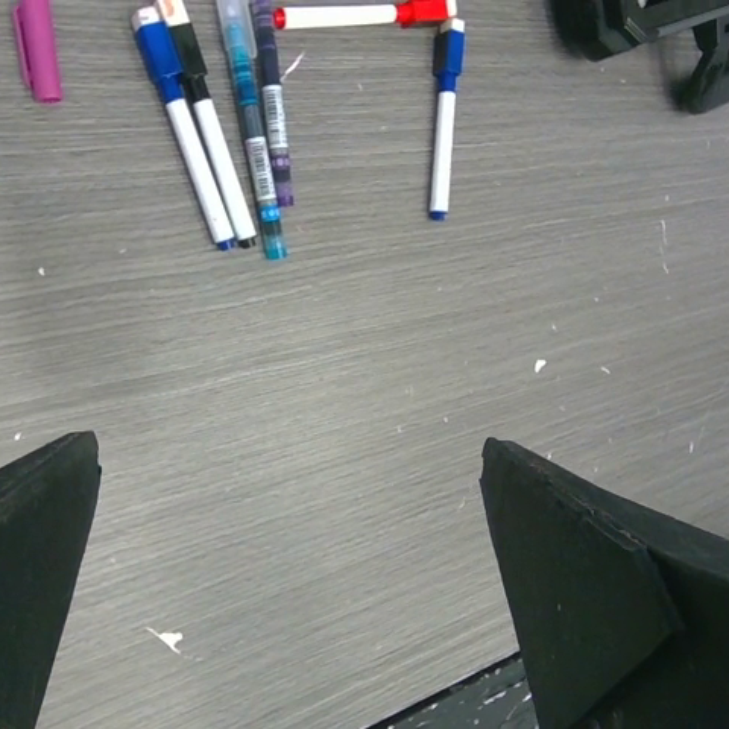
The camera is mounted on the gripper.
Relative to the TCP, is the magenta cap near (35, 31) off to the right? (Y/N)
N.
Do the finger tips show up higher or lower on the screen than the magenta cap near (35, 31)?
Lower.
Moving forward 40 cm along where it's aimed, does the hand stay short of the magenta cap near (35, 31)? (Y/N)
N.
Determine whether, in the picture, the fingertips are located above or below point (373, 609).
Above.
